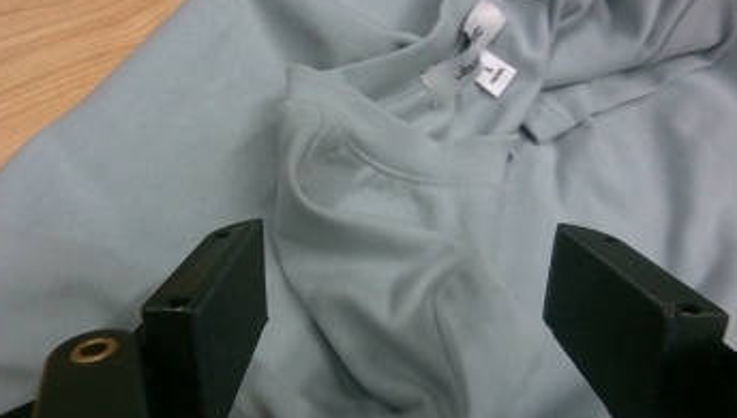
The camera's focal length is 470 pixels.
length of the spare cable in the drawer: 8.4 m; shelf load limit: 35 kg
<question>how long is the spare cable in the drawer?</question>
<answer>8.4 m</answer>
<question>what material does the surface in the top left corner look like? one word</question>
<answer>wood</answer>
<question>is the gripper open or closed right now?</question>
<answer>it's open, with a wide gap between the two black jaws.</answer>
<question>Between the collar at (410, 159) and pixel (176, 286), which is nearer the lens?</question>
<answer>Pixel (176, 286).</answer>
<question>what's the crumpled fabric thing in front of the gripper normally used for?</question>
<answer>wearing as clothing</answer>
